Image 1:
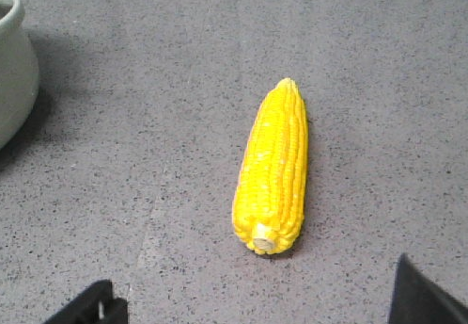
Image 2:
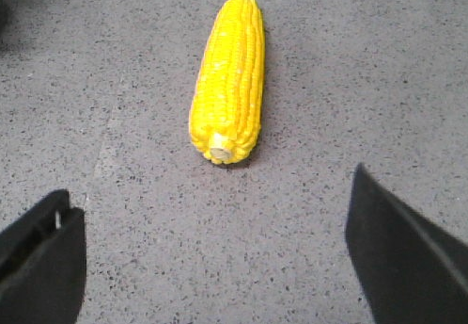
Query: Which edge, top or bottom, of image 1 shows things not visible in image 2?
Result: Top
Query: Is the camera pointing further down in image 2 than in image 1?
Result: Yes
